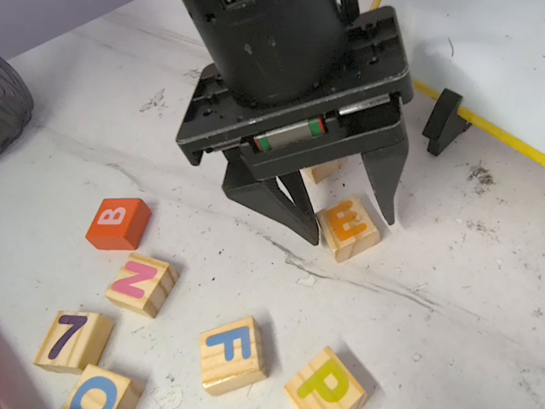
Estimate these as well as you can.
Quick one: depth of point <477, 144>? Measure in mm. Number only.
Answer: 284
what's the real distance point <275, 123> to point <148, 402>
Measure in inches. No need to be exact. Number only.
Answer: 6
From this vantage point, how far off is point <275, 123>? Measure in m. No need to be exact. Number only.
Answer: 0.19
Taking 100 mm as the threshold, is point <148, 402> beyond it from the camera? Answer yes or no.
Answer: Yes.
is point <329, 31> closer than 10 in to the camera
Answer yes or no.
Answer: Yes.
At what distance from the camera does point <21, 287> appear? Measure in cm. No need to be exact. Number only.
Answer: 33
